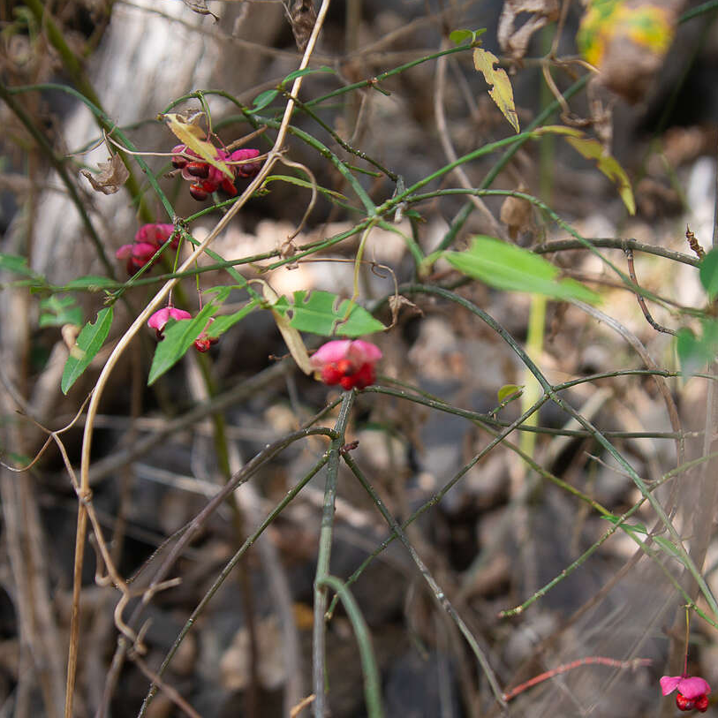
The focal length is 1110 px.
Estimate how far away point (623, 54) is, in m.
0.352
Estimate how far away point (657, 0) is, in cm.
36.2
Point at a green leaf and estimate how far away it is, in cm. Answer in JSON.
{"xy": [518, 270], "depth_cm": 36.6}
